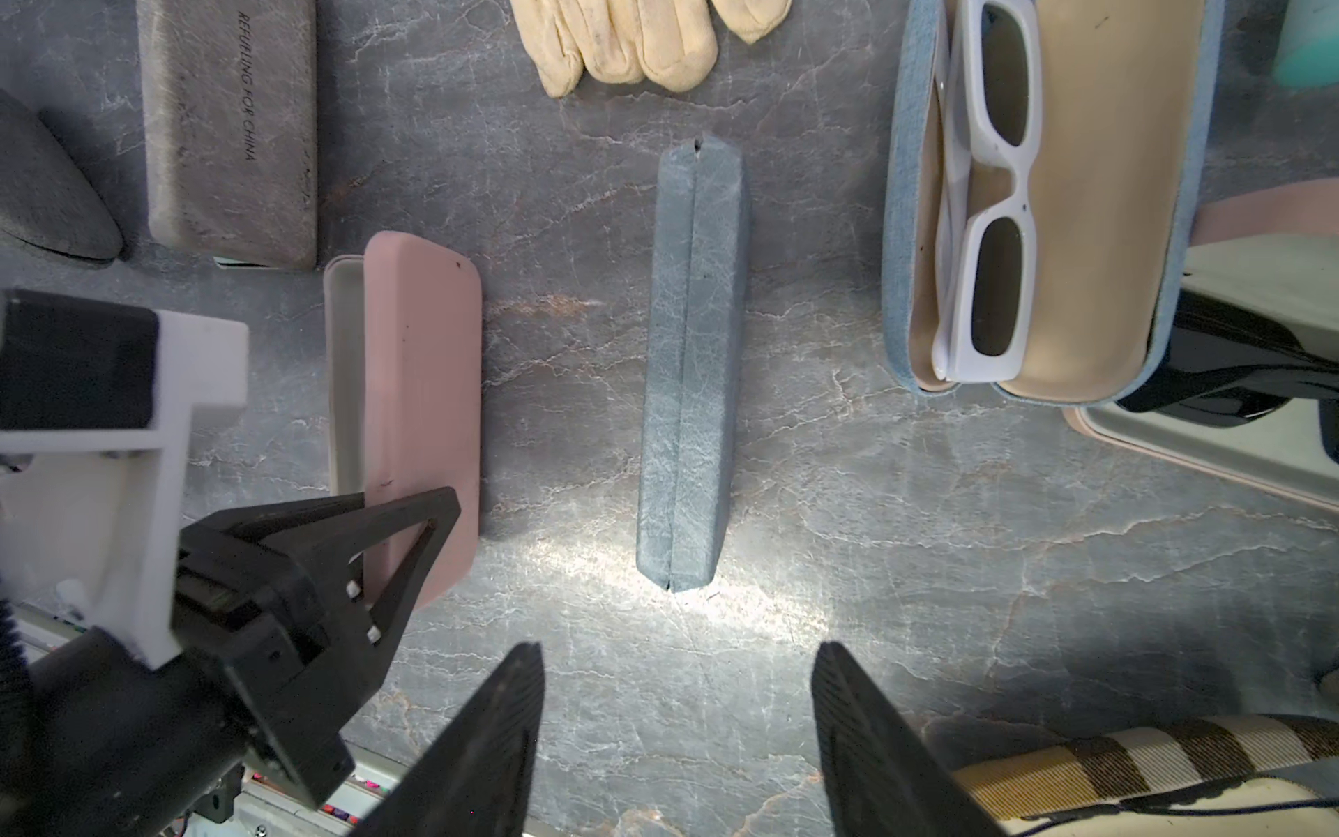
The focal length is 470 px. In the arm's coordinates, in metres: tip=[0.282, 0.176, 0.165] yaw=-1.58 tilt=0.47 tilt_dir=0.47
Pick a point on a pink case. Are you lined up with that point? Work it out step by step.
Pink case: at (420, 283)
Going straight down, the gripper lands at: (740, 496)
Offset right in the image ≈ -0.138 m
Offset up in the image ≈ 0.095 m
Image right, in the arm's axes = (cos(yaw), sin(yaw)) = (cos(-1.58), sin(-1.58)) = (-0.009, -1.000)
Image up, in the arm's axes = (-sin(yaw), cos(yaw)) = (1.000, -0.009)
Move = offset right * image right + offset up * image up = -0.138 * (-0.009, -1.000) + 0.095 * (1.000, -0.009) = (0.096, 0.137) m
Target = tip + move = (0.282, 0.176) + (0.096, 0.137) = (0.378, 0.313) m
Length of the move = sqrt(0.096^2 + 0.137^2) = 0.167 m
Lined up (within 0.02 m)? 0.167 >= 0.02, so no
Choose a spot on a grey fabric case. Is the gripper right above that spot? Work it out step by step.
Grey fabric case: at (225, 56)
Going straight down, the gripper lands at: (740, 496)
Offset right in the image ≈ -0.249 m
Offset up in the image ≈ 0.202 m
Image right, in the arm's axes = (cos(yaw), sin(yaw)) = (cos(-1.58), sin(-1.58)) = (-0.009, -1.000)
Image up, in the arm's axes = (-sin(yaw), cos(yaw)) = (1.000, -0.009)
Move = offset right * image right + offset up * image up = -0.249 * (-0.009, -1.000) + 0.202 * (1.000, -0.009) = (0.204, 0.247) m
Target = tip + move = (0.282, 0.176) + (0.204, 0.247) = (0.486, 0.423) m
Length of the move = sqrt(0.204^2 + 0.247^2) = 0.320 m
Lined up (within 0.02 m)? 0.320 >= 0.02, so no
